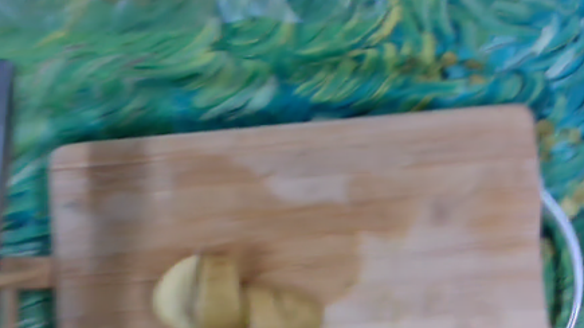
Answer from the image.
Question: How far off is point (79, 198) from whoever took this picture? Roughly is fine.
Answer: 16 in

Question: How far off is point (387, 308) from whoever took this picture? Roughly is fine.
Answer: 17 in

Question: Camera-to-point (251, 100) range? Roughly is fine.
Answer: 17 in

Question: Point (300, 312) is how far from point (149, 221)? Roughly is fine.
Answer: 5 in

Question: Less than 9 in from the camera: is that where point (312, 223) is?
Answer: no

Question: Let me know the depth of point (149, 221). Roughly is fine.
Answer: 16 in

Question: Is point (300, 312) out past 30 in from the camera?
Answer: no

